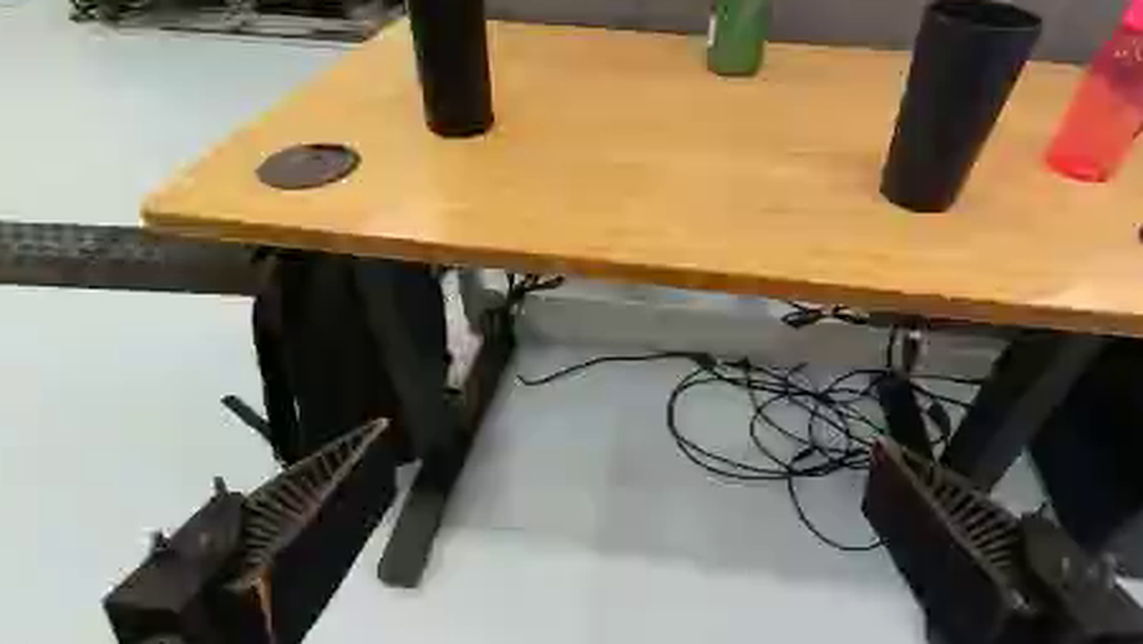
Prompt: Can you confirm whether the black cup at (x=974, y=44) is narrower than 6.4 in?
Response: yes

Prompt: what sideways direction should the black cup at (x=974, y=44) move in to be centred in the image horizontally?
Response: left

